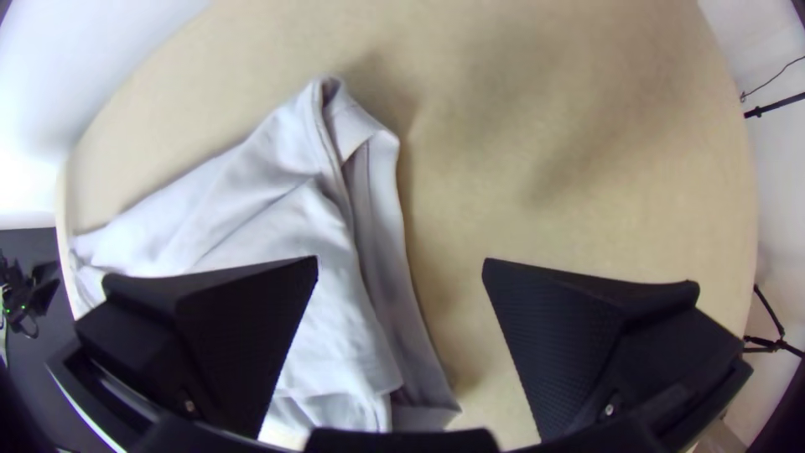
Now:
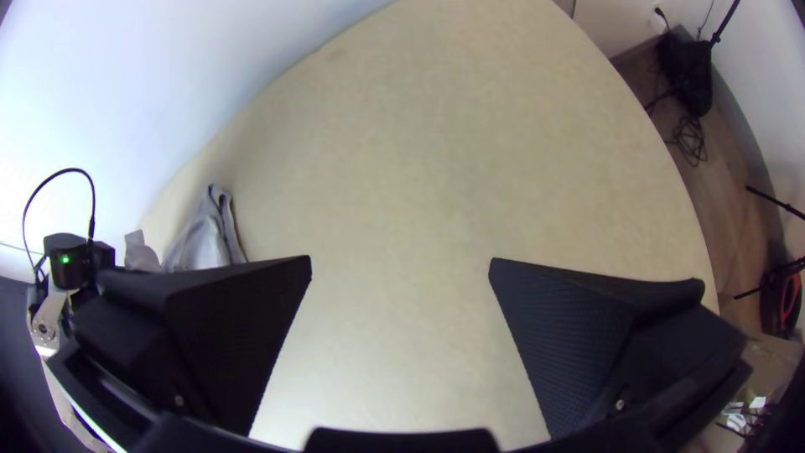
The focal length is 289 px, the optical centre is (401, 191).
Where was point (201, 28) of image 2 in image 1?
out of view
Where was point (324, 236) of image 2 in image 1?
hidden
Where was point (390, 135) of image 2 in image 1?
[456, 198]
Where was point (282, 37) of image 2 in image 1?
out of view
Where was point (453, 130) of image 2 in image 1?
[586, 230]
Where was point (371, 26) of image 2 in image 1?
out of view
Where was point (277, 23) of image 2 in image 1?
out of view
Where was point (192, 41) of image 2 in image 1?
out of view
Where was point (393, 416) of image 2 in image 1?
out of view
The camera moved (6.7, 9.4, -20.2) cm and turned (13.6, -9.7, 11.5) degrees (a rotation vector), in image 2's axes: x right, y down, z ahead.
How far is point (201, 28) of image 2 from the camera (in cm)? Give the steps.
Same point in image 1: out of view, so can't triangulate
Estimated depth ≈ 30.3 cm
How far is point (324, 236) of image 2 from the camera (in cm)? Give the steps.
Same point in image 1: hidden, so can't triangulate
Estimated depth ≈ 34.0 cm
